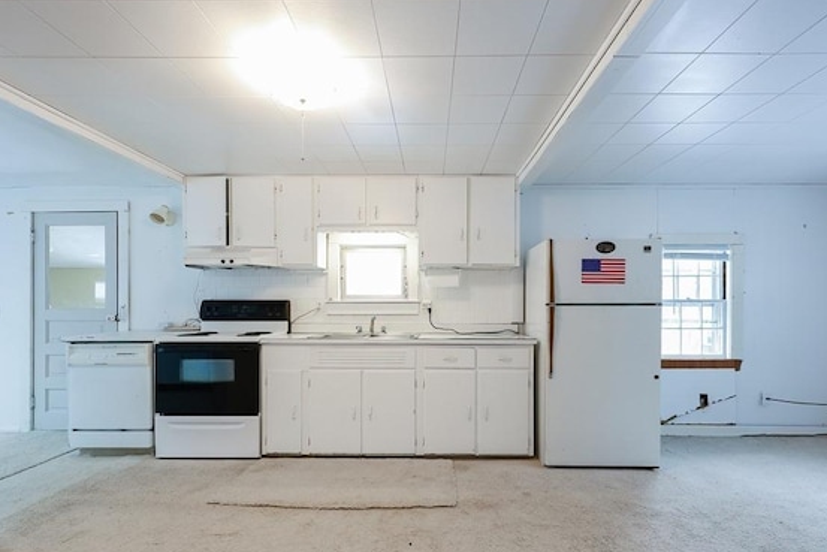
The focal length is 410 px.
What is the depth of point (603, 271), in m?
3.182
